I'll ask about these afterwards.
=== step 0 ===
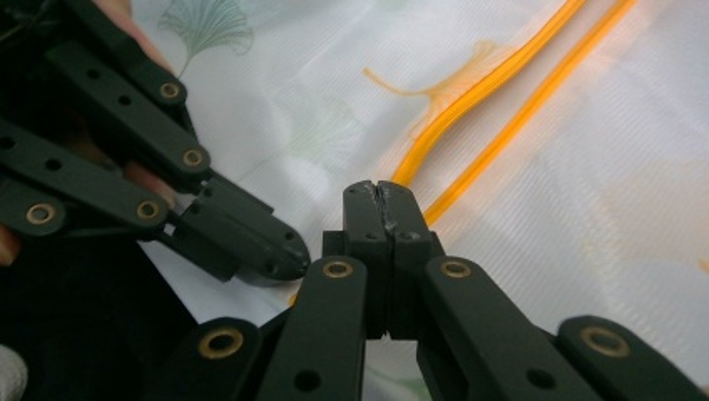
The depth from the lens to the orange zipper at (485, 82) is 5.3 inches.
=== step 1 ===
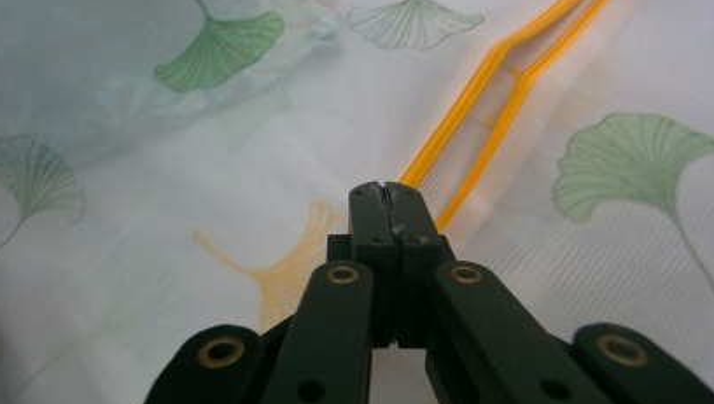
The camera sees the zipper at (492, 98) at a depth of 5.6 inches.
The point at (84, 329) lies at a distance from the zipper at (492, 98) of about 6.7 inches.
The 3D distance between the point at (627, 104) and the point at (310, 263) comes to 4.9 inches.
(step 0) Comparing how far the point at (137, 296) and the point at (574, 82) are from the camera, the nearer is the point at (574, 82).
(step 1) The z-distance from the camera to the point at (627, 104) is 5.2 inches.
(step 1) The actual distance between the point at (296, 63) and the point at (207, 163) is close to 2.2 inches.
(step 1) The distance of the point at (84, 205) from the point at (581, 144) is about 7.6 inches.
